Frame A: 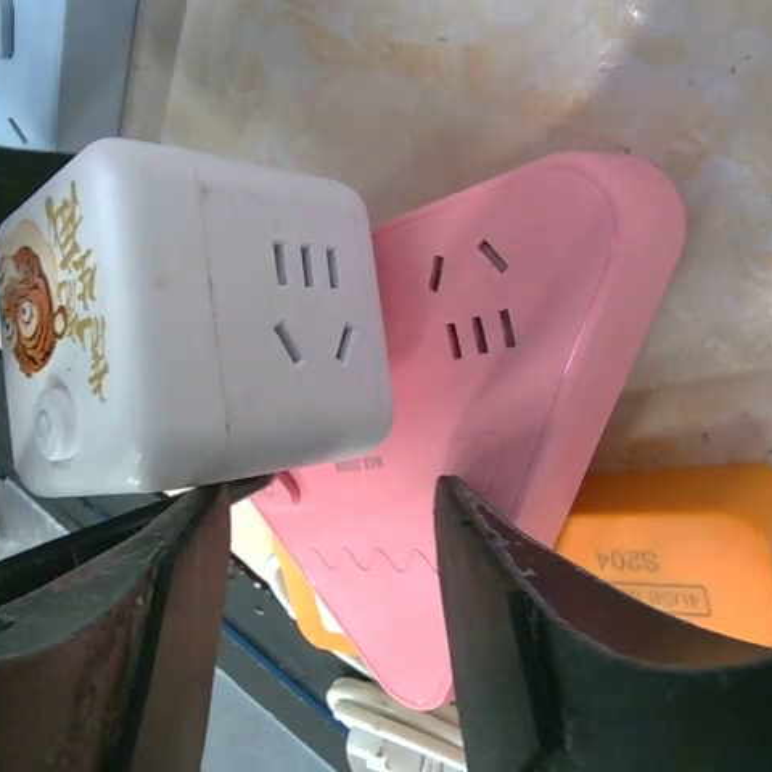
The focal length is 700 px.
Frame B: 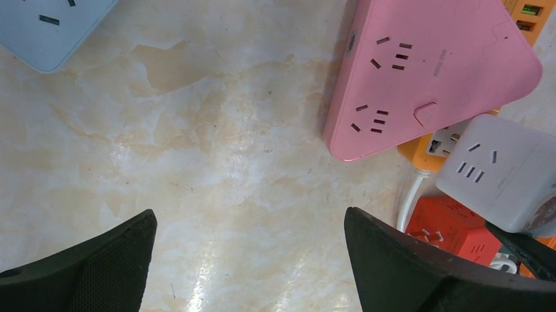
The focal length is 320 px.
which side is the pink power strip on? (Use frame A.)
right
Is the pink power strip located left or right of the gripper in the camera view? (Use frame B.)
right
